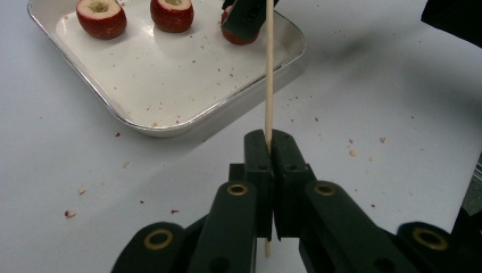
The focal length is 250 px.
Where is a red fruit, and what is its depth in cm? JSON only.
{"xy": [173, 19], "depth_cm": 17.6}
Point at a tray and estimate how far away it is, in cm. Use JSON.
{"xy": [165, 76], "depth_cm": 16.4}
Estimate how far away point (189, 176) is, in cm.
13.2
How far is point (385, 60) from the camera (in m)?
0.224
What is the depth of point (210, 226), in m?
0.056
